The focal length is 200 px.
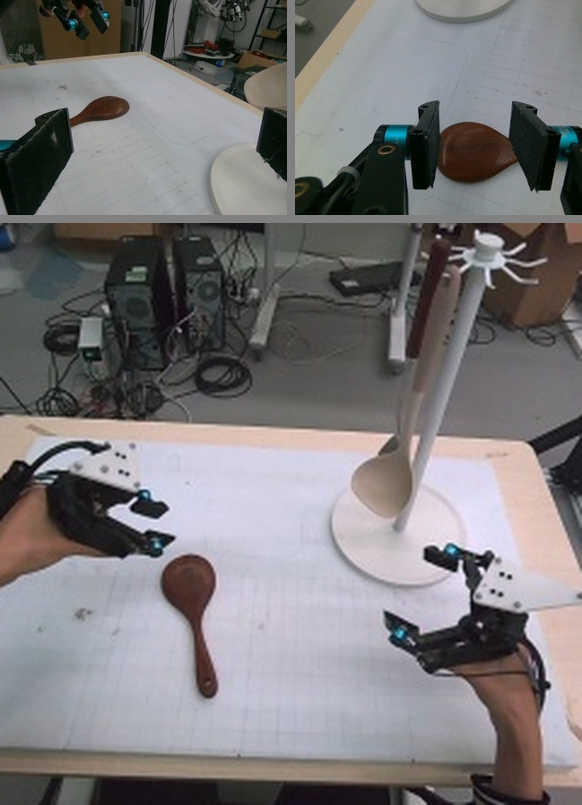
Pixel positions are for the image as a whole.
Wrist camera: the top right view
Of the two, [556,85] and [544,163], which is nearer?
[544,163]

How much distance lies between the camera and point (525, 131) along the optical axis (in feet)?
0.286

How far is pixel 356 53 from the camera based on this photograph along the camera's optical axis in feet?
1.157

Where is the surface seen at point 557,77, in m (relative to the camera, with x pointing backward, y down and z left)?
(-0.254, -0.042, -0.164)

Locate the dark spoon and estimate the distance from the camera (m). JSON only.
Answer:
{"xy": [474, 150], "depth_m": 0.226}

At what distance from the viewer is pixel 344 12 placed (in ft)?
4.790

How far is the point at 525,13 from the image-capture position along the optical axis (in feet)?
1.026

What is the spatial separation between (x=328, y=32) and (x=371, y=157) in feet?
5.282

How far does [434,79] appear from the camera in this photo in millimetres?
295

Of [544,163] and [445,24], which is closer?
[544,163]

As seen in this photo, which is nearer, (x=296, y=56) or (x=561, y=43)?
(x=561, y=43)

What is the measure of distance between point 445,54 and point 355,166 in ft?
0.875

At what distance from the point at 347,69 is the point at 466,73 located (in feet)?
0.664

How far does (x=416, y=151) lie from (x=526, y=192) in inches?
7.26

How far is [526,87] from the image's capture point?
10.16 inches

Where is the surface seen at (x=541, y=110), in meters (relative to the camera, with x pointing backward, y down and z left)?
(-0.241, 0.004, -0.133)

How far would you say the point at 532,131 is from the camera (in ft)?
0.262

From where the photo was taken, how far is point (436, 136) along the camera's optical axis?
9.9 centimetres
